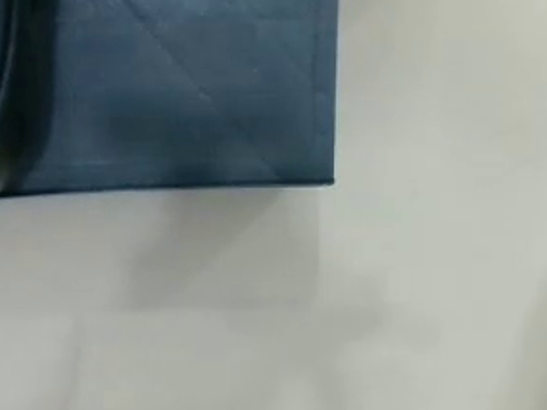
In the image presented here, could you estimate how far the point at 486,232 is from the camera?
396mm

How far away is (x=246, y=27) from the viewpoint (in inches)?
11.90

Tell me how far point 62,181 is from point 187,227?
0.289ft

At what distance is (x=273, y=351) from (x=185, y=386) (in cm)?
5.3

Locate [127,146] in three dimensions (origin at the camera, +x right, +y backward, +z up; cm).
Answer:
(-6.5, -30.6, 2.7)

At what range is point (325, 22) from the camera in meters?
0.306

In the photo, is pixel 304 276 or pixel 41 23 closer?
pixel 41 23

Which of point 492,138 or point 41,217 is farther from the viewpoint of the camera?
point 492,138

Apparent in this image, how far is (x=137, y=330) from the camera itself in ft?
1.215

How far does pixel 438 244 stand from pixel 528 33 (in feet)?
0.475

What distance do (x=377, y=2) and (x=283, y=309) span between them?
18.4 cm

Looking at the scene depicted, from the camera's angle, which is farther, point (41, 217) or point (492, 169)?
point (492, 169)

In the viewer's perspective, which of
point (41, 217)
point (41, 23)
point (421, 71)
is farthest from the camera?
point (421, 71)

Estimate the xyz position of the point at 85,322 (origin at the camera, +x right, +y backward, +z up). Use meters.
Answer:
(-0.103, -0.367, -0.062)

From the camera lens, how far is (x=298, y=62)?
0.308 meters

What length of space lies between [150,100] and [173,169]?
0.107ft

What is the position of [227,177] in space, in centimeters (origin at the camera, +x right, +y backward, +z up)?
(-2.1, -31.4, 1.3)

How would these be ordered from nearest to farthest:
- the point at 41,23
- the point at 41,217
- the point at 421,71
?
the point at 41,23
the point at 41,217
the point at 421,71

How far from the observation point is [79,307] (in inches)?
14.45

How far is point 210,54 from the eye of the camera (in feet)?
0.993

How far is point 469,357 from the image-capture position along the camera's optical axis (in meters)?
0.393

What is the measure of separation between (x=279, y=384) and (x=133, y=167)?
15.2 centimetres

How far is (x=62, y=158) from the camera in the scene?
304mm
